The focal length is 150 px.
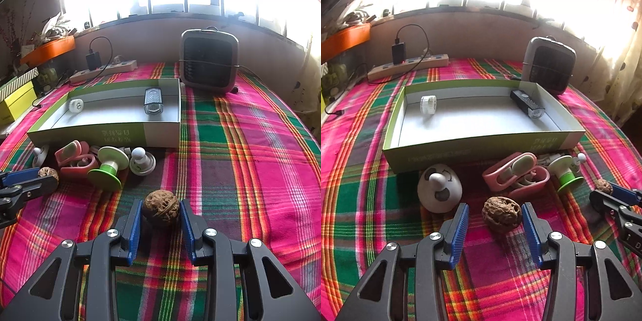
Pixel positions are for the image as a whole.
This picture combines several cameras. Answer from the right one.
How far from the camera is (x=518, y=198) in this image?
0.445ft

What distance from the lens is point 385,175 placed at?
5.48 inches

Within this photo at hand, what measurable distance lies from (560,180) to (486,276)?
4.49 inches

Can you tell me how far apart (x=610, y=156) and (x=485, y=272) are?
27.1 centimetres

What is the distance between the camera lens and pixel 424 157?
0.131m

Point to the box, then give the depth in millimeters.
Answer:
[480, 148], 142 millimeters

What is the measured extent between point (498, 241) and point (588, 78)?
0.887 m

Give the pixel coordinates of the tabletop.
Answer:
[359, 197]

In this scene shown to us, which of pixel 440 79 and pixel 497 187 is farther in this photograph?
pixel 440 79

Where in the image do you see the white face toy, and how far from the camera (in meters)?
[439,187], 0.115 meters

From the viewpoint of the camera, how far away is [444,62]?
363mm

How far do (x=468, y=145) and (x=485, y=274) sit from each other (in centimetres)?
11.0

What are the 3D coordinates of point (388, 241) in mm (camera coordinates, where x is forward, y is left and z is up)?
(99, 82, -67)

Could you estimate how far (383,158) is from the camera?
152 millimetres

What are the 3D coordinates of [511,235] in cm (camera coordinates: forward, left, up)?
(11.5, -2.5, -6.3)

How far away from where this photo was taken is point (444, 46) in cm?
43.3

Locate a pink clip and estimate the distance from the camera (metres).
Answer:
(516, 174), 0.129 metres

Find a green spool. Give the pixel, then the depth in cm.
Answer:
(565, 173), 13.6 cm

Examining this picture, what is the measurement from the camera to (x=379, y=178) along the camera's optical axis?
0.135 metres

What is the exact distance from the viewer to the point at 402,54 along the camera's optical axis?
31.9 centimetres

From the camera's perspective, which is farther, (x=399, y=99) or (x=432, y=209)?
(x=399, y=99)

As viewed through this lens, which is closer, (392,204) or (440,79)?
(392,204)
